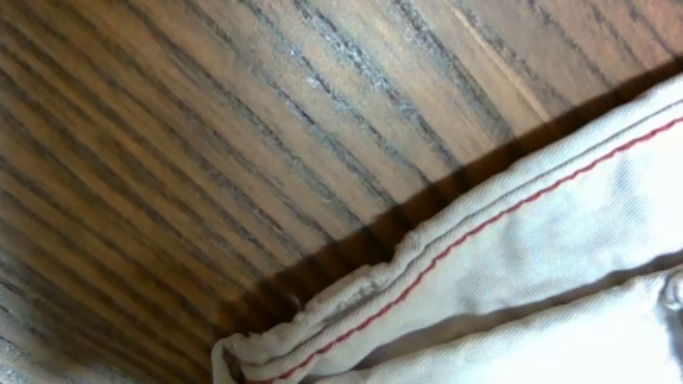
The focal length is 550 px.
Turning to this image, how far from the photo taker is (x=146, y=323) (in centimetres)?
8.7

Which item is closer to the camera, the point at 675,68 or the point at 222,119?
the point at 222,119

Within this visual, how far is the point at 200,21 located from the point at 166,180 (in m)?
0.024

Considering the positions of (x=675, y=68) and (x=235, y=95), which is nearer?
(x=235, y=95)

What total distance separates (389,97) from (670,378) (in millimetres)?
80

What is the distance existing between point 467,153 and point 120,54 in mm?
58

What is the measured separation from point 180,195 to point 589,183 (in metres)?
0.067

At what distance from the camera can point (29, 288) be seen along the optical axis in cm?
7.9

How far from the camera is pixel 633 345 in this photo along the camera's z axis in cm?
10.8

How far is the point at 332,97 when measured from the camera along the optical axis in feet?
0.287

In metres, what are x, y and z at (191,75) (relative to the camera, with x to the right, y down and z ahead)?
(-0.022, -0.017, 0.080)

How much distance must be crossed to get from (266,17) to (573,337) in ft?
0.252

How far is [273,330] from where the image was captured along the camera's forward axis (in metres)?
0.090

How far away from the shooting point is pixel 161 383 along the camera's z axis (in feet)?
0.298

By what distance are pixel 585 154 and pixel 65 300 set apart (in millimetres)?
87

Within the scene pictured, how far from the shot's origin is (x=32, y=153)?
0.246ft

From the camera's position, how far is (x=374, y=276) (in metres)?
0.090

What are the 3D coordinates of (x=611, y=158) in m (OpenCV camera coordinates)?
(0.044, -0.005, 0.097)

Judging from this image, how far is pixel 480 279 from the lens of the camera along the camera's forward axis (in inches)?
3.82

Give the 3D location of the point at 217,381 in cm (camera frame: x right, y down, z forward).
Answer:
(-2.1, 3.2, 8.8)
